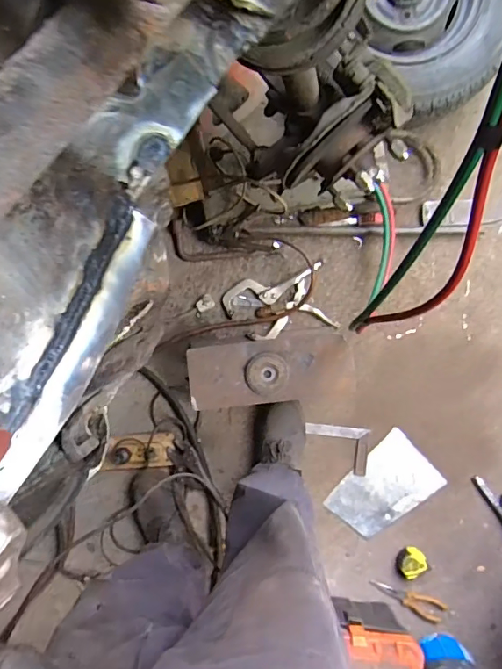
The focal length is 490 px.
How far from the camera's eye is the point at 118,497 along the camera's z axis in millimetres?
1225

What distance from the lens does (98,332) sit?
0.291 m

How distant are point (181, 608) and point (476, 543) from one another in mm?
815

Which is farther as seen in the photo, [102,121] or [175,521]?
[175,521]

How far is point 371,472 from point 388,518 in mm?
130

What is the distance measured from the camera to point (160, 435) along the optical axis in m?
1.208

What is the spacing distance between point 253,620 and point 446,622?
96.9 cm

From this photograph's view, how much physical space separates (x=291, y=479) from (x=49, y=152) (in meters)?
0.936

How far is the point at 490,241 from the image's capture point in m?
1.203

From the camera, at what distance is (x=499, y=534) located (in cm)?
126.0

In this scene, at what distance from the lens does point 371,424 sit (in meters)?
1.244

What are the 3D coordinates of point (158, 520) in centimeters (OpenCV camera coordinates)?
(-21.4, 42.9, 113.8)

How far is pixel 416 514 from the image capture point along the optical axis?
4.152 feet

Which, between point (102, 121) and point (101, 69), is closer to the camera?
point (101, 69)

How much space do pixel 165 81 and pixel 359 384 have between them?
1.078m

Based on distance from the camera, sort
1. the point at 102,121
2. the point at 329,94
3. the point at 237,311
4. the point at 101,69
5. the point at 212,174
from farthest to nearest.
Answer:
the point at 237,311, the point at 212,174, the point at 329,94, the point at 102,121, the point at 101,69

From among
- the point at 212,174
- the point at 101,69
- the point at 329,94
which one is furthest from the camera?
the point at 212,174

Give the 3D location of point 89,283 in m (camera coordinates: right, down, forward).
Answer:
(-0.092, -0.029, 0.280)

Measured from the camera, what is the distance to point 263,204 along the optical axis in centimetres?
106.5

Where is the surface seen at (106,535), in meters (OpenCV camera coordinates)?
(-0.364, 0.506, 1.242)

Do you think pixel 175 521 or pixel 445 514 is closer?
pixel 175 521

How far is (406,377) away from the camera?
48.50 inches

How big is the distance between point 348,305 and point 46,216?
1.001m
